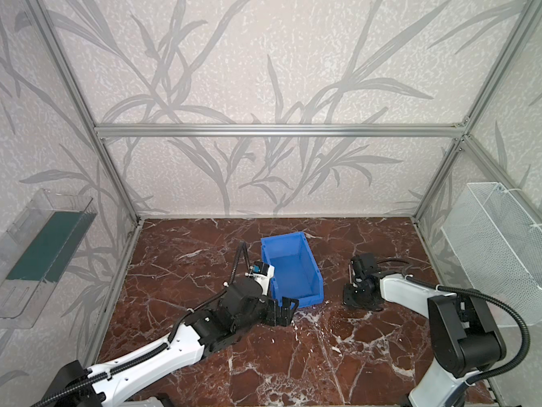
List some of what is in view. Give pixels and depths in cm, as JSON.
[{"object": "aluminium frame horizontal bar", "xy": [437, 130], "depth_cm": 95.6}]
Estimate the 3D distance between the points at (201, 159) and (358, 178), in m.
0.595
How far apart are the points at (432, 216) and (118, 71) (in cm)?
120.4
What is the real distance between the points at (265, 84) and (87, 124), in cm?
55.9
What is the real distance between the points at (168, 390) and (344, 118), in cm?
97.2
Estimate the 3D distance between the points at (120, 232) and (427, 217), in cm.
124.7
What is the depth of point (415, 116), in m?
0.957
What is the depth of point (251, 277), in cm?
68.6
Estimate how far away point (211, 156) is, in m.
1.060
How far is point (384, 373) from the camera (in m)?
0.849
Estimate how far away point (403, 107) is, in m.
0.938
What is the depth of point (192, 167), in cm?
109.6
